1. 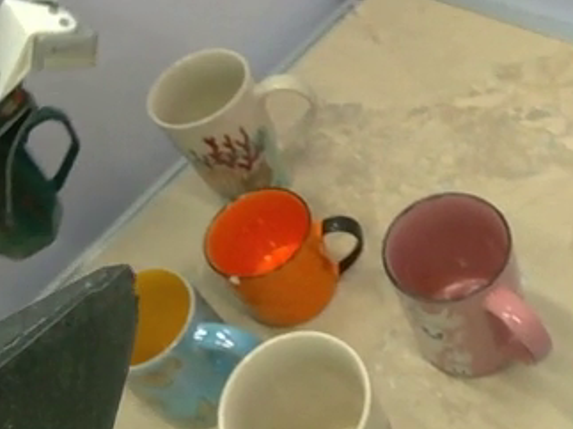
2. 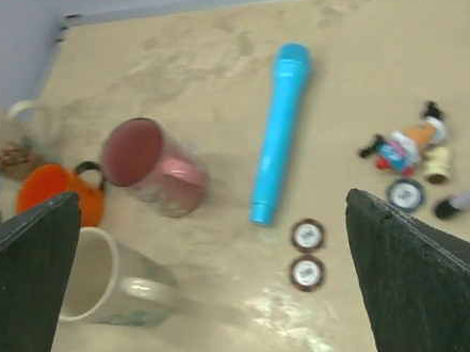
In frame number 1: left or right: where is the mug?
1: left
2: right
2
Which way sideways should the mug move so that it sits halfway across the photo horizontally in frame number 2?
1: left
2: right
2
